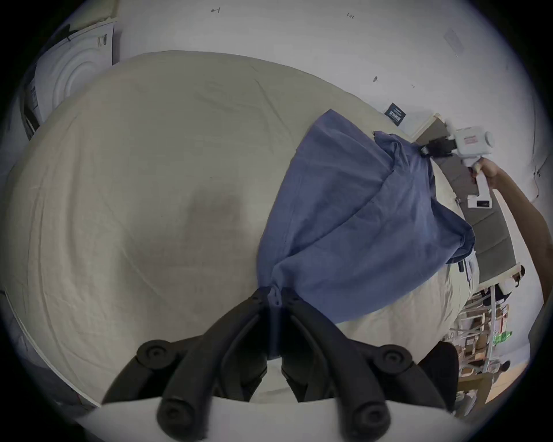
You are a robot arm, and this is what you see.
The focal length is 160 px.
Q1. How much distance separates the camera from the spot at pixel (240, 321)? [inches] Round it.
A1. 3 in

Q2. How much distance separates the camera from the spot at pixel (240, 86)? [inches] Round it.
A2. 10 in

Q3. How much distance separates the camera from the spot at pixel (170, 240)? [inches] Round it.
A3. 4 in

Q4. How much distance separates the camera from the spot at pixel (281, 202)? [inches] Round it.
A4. 6 in

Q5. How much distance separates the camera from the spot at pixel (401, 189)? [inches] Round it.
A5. 10 in

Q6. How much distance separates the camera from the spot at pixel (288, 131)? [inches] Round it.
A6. 9 in

